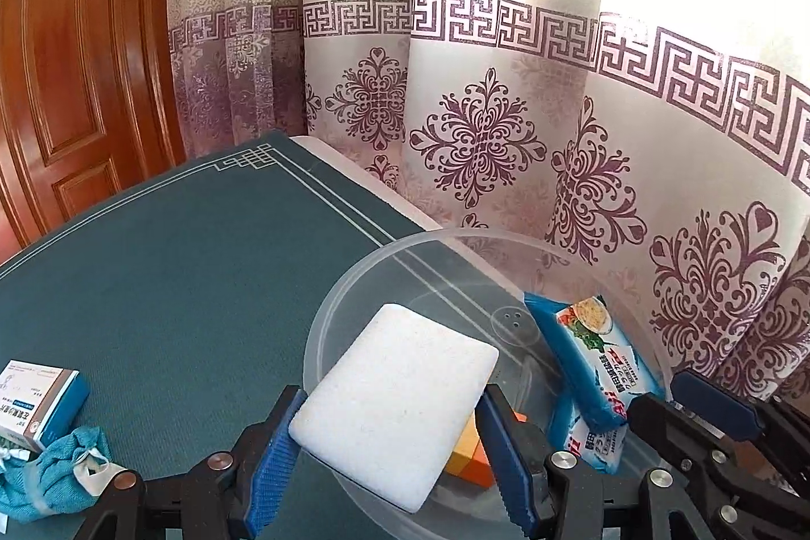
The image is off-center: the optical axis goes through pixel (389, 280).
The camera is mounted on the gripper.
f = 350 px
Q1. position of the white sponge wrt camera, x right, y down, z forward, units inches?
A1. (-0.1, 1.3, 3.8)

